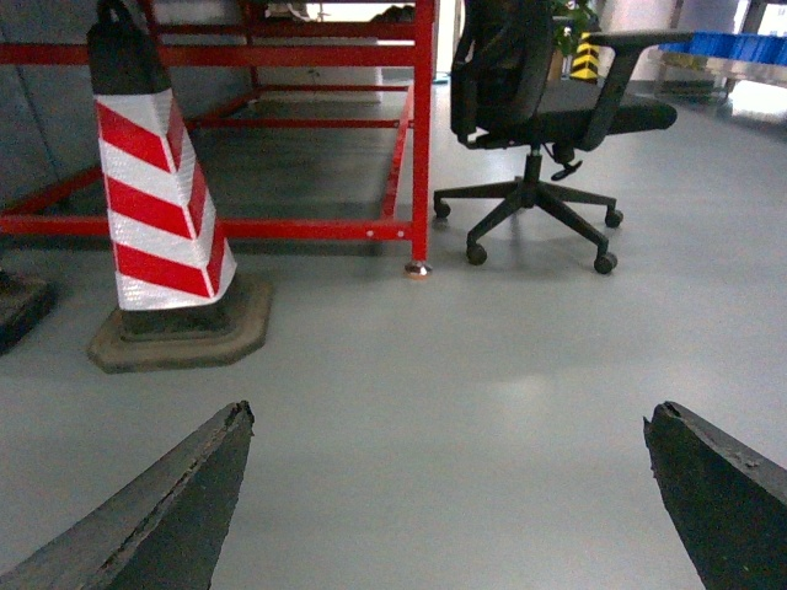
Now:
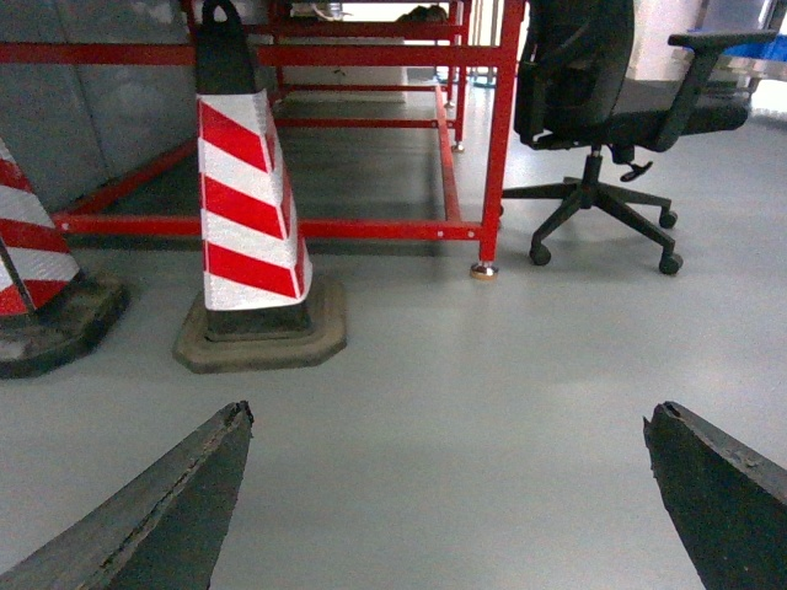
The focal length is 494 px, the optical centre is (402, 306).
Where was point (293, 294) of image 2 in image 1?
[206, 294]
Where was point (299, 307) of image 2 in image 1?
[214, 307]
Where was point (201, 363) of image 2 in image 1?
[112, 363]
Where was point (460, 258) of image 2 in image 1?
[398, 258]
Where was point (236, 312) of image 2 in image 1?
[149, 312]
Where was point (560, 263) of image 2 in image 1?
[496, 262]
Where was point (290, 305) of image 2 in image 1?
[204, 305]
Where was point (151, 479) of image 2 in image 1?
on the gripper
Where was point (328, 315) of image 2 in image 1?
[249, 314]
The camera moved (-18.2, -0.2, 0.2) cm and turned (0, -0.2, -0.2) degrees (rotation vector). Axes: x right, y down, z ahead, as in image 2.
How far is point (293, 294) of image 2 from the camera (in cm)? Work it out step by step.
Match in image 1: (206, 294)
Lens distortion: small
Corrected for the turn = (206, 294) rotated by (0, 0.2, 0.2) degrees = (208, 293)
Disparity in x = 208 - 293 = -85 px
Pixels from centre = 208 - 402 = -194 px
Depth = (focal length * move right - pixels from centre * move ahead) / disparity = (494 * (-18.2) - (-194) * 0.2) / (-85) = (-8990.8 - (-38.8)) / (-85) = -8952 / (-85) = 105.3 cm
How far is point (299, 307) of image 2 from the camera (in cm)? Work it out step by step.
Match in image 1: (214, 307)
Lens distortion: small
Corrected for the turn = (214, 307) rotated by (0, 0.2, 0.2) degrees = (216, 306)
Disparity in x = 216 - 299 = -83 px
Pixels from centre = 216 - 402 = -186 px
Depth = (focal length * move right - pixels from centre * move ahead) / disparity = (494 * (-18.2) - (-186) * 0.2) / (-83) = (-8990.8 - (-37.2)) / (-83) = -8953.6 / (-83) = 107.9 cm
